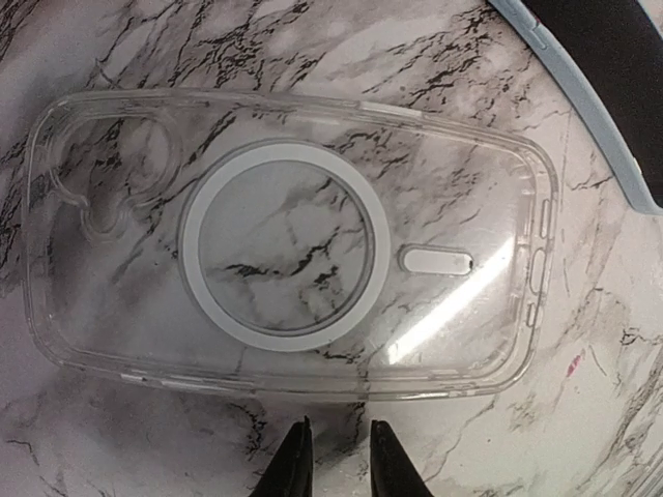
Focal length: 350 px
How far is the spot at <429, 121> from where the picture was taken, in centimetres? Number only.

9.1

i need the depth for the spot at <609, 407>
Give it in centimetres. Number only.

11.4

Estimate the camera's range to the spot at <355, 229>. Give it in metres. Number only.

0.092

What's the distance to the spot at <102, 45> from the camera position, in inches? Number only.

3.0

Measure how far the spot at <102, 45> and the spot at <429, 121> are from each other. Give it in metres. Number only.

0.102

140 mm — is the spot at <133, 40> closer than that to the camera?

Yes

